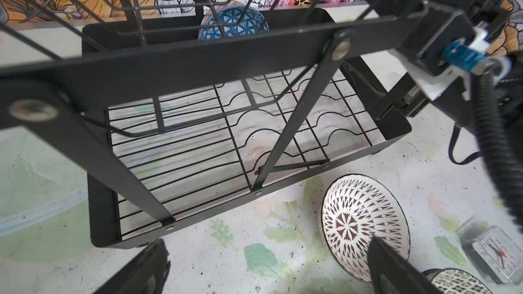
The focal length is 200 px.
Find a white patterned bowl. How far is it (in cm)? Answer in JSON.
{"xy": [361, 212], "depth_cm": 29.6}
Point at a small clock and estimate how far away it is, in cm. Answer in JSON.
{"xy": [495, 254], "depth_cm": 29.9}
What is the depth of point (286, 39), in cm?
7.2
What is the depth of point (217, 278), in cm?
24.0
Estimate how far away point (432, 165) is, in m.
0.38
